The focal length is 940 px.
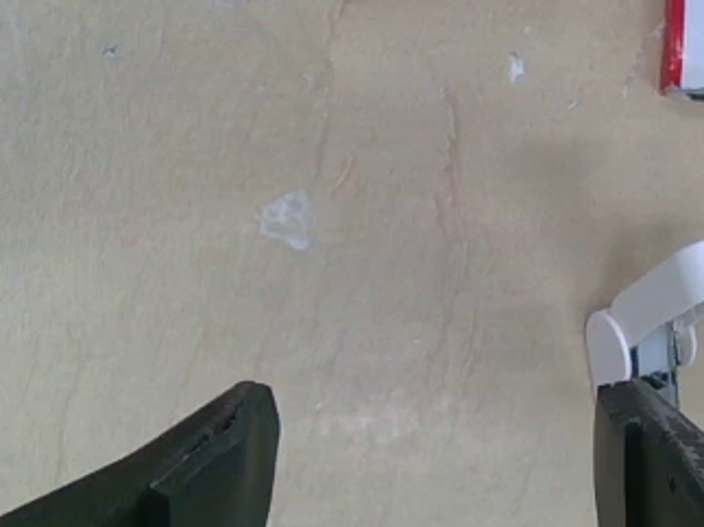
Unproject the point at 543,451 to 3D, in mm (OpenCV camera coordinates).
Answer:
(65, 63, 311)

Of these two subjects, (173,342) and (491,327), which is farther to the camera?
(491,327)

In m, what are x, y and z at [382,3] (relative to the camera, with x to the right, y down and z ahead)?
(0.010, -0.077, 0.277)

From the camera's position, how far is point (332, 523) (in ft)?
0.973

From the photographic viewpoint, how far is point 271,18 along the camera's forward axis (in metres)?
0.271

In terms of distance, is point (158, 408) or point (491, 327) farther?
point (491, 327)

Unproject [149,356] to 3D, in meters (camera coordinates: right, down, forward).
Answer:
(-0.056, 0.026, 0.277)

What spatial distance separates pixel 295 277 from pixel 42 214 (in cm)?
7.0

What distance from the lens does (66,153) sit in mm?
264

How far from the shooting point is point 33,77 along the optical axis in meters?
0.259

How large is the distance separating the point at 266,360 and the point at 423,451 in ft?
0.194

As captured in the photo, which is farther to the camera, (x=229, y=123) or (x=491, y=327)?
(x=491, y=327)

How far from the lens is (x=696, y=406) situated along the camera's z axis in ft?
1.058

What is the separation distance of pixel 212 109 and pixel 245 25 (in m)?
0.026

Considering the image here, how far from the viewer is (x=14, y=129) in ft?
0.853

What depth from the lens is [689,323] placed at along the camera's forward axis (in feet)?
0.960

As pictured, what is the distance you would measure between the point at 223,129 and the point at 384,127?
0.047 m

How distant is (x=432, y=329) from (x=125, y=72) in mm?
117

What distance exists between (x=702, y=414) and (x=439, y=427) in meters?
0.100

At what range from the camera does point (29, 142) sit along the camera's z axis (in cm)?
26.1

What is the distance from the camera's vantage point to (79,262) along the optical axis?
0.269 metres
